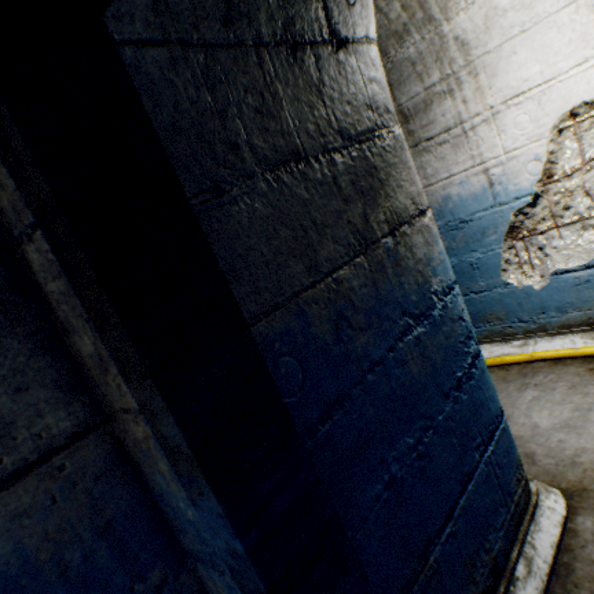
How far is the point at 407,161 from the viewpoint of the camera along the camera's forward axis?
1.80 m

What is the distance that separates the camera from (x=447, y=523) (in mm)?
1516

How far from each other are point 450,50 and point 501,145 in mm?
748

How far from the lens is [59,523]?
0.70 meters

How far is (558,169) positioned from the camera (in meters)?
3.16

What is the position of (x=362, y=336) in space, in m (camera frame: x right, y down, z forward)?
(0.20, 0.13, 1.38)

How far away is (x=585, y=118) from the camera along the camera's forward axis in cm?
297

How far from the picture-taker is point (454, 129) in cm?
346

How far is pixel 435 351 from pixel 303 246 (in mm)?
738

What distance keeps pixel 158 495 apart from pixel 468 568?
1313 millimetres

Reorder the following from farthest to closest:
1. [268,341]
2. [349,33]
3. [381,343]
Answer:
[349,33] → [381,343] → [268,341]

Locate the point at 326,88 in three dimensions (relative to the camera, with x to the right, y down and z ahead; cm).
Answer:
(9, -67, 149)

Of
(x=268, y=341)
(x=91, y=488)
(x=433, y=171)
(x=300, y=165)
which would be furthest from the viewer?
(x=433, y=171)

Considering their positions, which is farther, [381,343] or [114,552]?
[381,343]

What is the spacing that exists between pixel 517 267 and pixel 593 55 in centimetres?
142

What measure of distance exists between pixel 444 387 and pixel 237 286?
100cm

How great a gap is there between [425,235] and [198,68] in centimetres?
106

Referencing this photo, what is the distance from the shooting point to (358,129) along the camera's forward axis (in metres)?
1.59

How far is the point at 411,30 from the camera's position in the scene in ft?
10.7

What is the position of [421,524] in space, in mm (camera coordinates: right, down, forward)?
(407, 751, 1407)

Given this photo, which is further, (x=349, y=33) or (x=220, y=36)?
(x=349, y=33)

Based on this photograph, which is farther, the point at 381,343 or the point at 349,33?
the point at 349,33

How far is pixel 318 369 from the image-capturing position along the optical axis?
1212 mm
